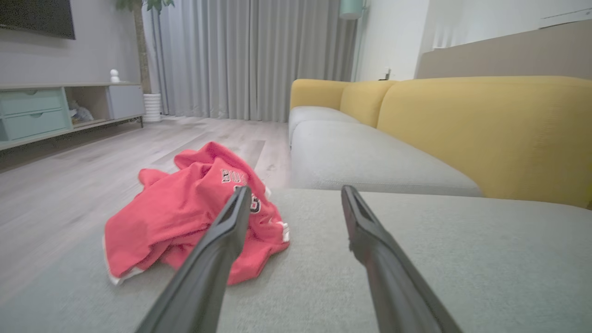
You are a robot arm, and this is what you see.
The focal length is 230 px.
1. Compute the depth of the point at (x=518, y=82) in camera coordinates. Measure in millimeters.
approximately 685 mm
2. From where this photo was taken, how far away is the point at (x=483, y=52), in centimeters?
approximately 112.7 cm
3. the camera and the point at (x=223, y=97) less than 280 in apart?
yes
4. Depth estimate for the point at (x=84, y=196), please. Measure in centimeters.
approximately 111.1 cm
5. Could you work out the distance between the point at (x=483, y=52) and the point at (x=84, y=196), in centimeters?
approximately 218.3 cm
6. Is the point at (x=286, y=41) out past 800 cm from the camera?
no
